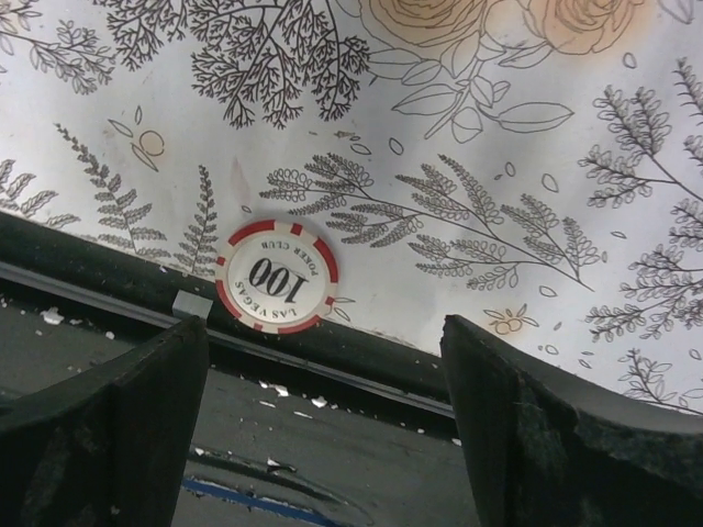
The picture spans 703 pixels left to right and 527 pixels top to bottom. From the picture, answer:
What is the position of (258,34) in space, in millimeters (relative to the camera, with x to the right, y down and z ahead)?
(-25, -62, 127)

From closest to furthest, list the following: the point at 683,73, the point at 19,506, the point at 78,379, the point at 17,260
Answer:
the point at 19,506 < the point at 78,379 < the point at 683,73 < the point at 17,260

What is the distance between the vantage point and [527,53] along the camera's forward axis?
130 mm

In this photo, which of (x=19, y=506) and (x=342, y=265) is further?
(x=342, y=265)

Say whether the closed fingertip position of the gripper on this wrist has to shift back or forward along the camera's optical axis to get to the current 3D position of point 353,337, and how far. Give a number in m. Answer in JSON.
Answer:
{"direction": "forward", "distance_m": 0.021}

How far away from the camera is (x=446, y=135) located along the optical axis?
0.139 meters

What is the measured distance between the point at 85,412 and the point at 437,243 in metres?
0.110

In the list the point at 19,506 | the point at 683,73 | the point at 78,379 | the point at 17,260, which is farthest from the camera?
the point at 17,260

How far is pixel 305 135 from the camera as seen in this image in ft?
0.453

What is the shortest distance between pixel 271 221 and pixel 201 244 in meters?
0.025

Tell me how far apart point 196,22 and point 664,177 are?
14.1cm

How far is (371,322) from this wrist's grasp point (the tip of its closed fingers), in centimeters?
2.2

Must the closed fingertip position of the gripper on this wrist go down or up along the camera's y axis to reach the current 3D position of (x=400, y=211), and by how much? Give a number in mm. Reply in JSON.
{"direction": "up", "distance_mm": 36}

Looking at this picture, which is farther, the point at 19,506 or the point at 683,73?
the point at 683,73

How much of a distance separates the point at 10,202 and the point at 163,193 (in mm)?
50

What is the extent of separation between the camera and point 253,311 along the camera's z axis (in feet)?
0.528

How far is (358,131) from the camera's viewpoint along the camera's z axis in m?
0.138

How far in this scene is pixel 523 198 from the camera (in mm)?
147

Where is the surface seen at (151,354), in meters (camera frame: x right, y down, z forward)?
(-0.046, 0.021, 0.106)

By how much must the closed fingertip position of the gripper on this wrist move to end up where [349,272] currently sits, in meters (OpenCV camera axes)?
(0.008, -0.017, 0.008)

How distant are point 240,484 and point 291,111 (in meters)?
0.150

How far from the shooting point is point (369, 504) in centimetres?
19.9

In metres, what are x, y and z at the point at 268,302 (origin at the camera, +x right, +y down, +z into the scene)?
(-0.028, 0.013, 0.160)

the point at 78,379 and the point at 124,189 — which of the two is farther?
the point at 124,189

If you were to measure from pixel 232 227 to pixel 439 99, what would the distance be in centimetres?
7.3

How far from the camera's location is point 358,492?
7.71 inches

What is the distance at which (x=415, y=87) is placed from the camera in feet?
0.437
